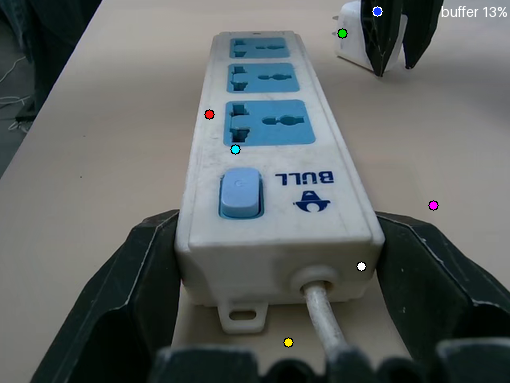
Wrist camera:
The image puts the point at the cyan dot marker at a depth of 104 mm.
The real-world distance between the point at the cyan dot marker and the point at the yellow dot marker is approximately 62 mm.
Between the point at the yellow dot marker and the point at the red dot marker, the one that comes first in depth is the point at the yellow dot marker.
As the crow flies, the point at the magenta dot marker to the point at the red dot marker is 100 mm.
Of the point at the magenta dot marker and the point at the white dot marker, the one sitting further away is the point at the magenta dot marker.
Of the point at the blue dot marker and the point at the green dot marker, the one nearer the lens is the point at the blue dot marker.
